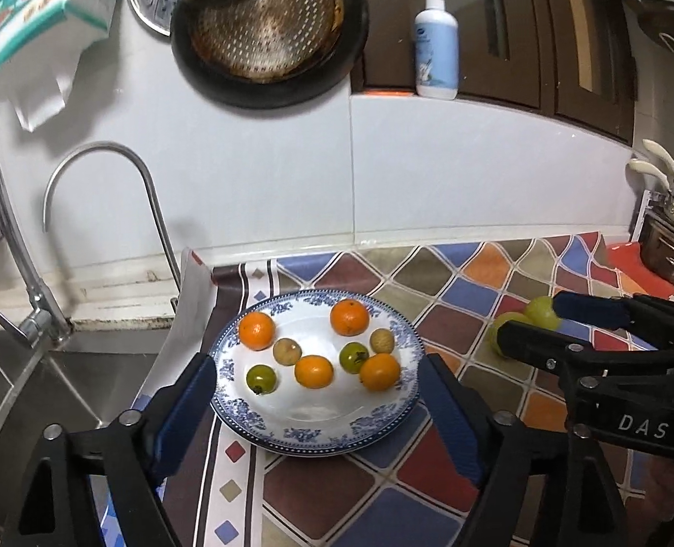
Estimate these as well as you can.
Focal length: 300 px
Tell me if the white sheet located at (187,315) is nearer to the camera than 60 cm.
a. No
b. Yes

b.

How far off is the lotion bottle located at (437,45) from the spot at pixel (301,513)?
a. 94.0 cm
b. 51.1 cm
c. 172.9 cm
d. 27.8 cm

b.

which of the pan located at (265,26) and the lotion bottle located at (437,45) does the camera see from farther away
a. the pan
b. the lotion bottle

b.

